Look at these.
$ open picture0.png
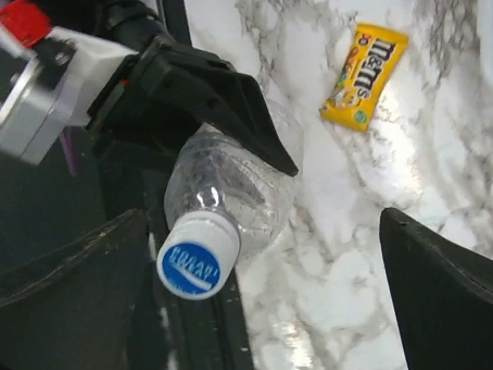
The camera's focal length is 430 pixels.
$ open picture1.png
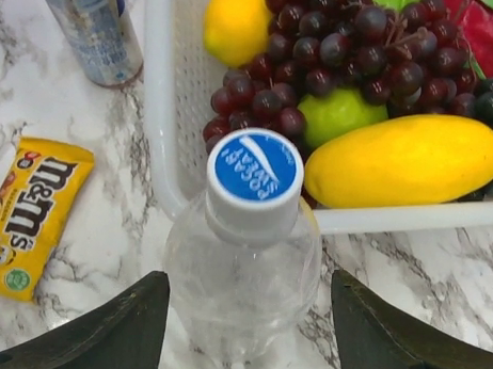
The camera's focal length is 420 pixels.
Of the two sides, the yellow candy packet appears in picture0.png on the right.
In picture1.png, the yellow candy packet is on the left.
